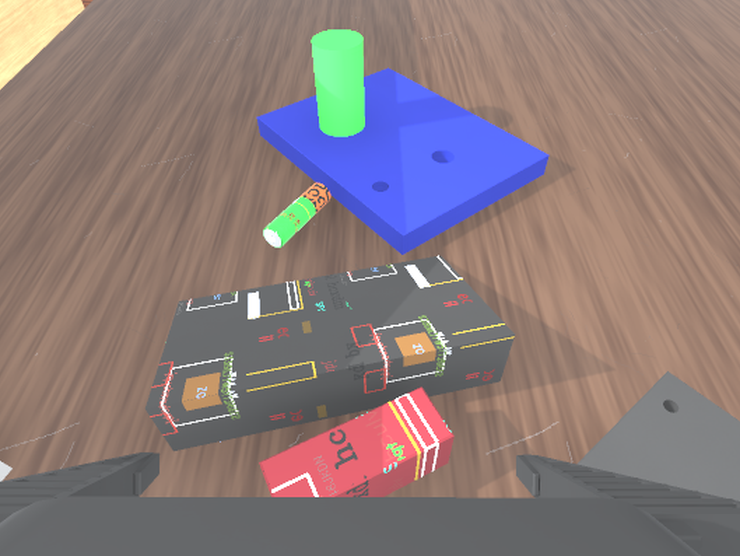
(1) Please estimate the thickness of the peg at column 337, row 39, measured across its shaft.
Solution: 0.03 metres.
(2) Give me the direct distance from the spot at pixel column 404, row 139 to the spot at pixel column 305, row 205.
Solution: 0.09 metres.
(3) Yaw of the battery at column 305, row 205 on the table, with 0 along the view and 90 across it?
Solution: 32°.
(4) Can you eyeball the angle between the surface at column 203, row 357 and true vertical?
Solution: 67°.
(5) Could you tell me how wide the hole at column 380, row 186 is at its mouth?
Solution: 0.01 metres.
